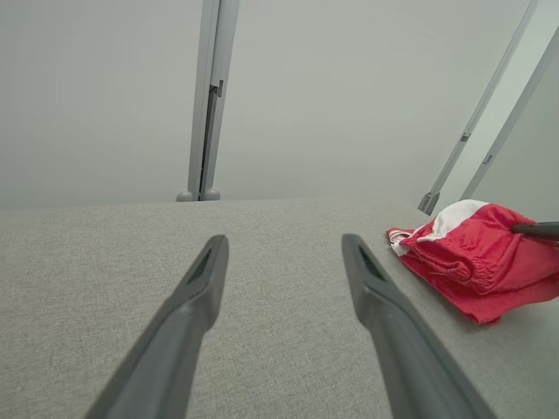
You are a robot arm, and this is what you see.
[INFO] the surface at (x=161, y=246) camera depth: 307 millimetres
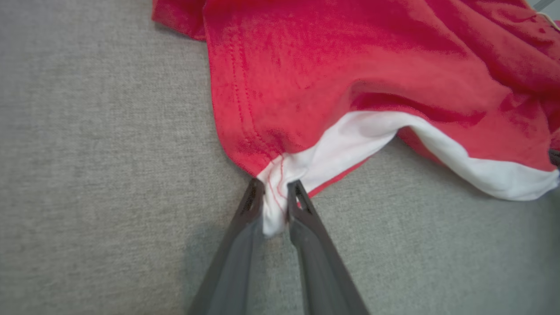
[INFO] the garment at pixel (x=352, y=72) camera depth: 120 millimetres
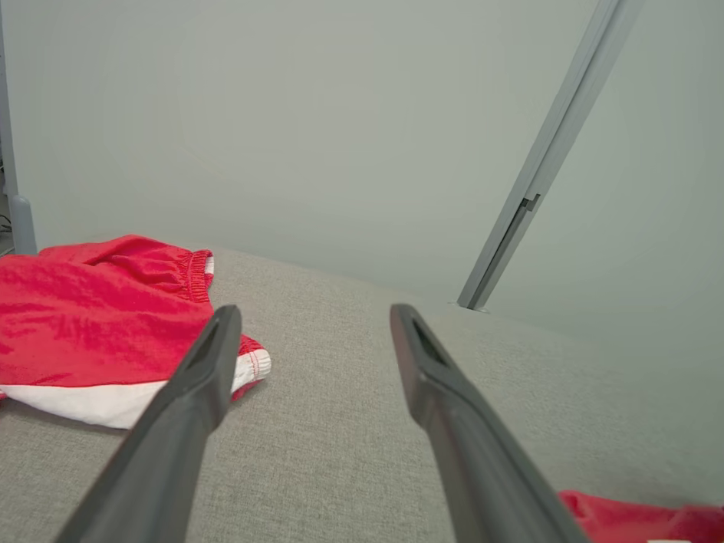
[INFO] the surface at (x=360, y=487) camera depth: 230 millimetres
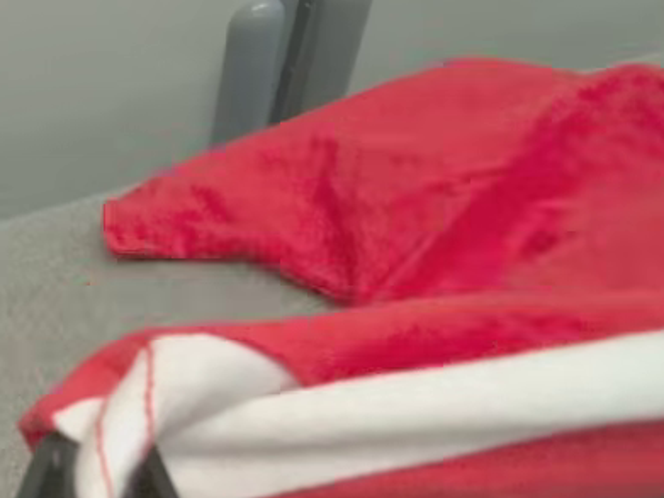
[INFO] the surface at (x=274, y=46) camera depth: 615 millimetres
